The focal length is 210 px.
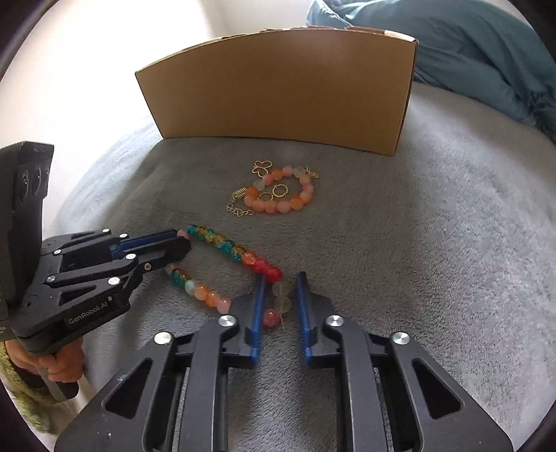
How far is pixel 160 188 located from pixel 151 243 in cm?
8.0

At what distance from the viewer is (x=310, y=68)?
128mm

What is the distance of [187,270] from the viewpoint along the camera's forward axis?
0.443ft

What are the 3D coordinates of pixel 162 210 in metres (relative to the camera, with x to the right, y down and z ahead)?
(-0.109, -0.016, 0.168)

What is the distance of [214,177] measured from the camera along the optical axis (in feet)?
0.591

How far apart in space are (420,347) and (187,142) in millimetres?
274

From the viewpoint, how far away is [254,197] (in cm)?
16.0

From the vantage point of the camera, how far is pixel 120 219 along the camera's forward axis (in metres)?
0.168

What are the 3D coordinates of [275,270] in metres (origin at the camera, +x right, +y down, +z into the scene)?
(-0.005, 0.024, 0.121)

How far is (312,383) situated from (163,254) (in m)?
0.120

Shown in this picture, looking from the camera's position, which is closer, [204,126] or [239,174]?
[239,174]

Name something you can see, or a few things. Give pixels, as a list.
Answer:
- long multicoloured necklace [236, 252]

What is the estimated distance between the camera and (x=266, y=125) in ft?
0.625

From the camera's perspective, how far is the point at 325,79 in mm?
133

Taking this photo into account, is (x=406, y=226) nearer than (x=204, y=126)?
Yes

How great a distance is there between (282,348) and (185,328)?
61 mm

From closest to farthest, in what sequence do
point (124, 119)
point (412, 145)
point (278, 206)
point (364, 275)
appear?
point (364, 275) → point (278, 206) → point (412, 145) → point (124, 119)

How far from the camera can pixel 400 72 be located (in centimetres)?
10.5
